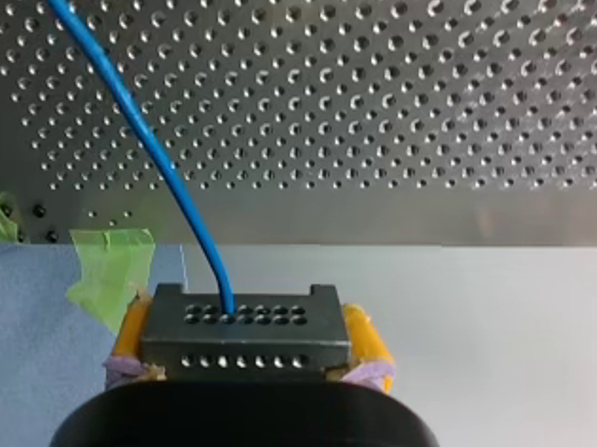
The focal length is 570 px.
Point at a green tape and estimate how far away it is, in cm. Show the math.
Location: (114, 252)
Edge pixels: (107, 326), (113, 231)
Size in the image = √((113 - 107)² + (326 - 231)²) = 95 px
Actual size ≈ 8.1 cm
Depth = focal length · actual size / size in the image = 570 · 8.1 / 95 = 48.6 cm
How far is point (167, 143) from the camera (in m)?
0.415
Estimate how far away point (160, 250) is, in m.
0.528
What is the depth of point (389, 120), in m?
0.380
